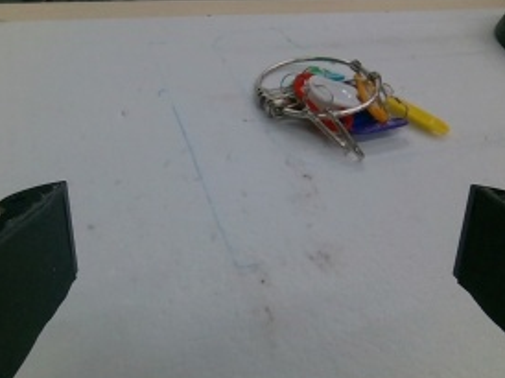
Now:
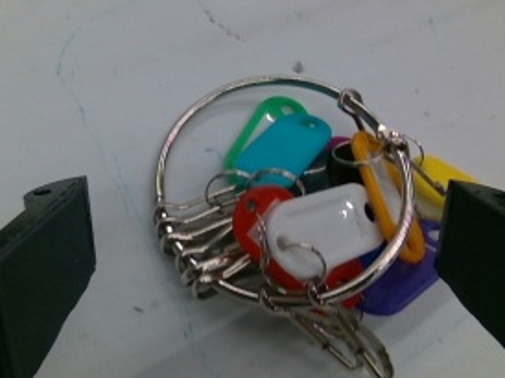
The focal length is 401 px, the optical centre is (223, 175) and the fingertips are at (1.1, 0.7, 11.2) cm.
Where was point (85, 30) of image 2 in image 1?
[226, 35]
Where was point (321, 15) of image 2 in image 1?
[348, 45]
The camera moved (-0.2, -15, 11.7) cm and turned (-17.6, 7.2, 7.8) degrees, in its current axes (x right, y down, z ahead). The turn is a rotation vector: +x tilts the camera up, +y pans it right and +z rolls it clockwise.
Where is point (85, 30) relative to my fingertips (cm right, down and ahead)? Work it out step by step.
In image 1: (226, 35)
Lens distortion: small
Corrected for the turn = (226, 35) rotated by (17.6, -7.2, -7.8) degrees = (139, -123)
Shift in y = -123 - 30 = -153 px
Pixels from centre = -123 - 175 = -298 px
Depth = (focal length · move down - pixels from centre · move ahead) / shift = (401 · (-15) - (-298) · 11.7) / (-153) = (-6015 - (-3486.6)) / (-153) = -2528.4 / (-153) = 16.5 cm
Right of the camera = (x - centre x) · depth / focal length = (85 - 223) · 16.5 / 401 = -5.7 cm
Down from the camera = (y - centre y) · depth / focal length = (30 - 175) · 16.5 / 401 = -6.0 cm
From the fingertips = (right, down, depth) - fingertips = (-5.7, -6.0, 16.5) - (1.1, 0.7, 11.2) = (-6.8, -6.7, 5.3) cm
Between the fingers? no
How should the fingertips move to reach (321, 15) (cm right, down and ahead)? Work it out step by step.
In image 1: (348, 45)
Lens distortion: small
Corrected for the turn = (348, 45) rotated by (17.6, -7.2, -7.8) degrees = (280, -120)
Shift in y = -120 - 15 = -135 px
Pixels from centre = -120 - 175 = -295 px
Depth = (focal length · move down - pixels from centre · move ahead) / shift = (401 · (-15) - (-295) · 11.7) / (-135) = (-6015 - (-3451.5)) / (-135) = -2563.5 / (-135) = 19.0 cm
Right of the camera = (x - centre x) · depth / focal length = (321 - 223) · 19.0 / 401 = 4.6 cm
Down from the camera = (y - centre y) · depth / focal length = (15 - 175) · 19.0 / 401 = -7.6 cm
From the fingertips = (right, down, depth) - fingertips = (4.6, -7.6, 19.0) - (1.1, 0.7, 11.2) = (3.5, -8.3, 7.8) cm
Between the fingers? no
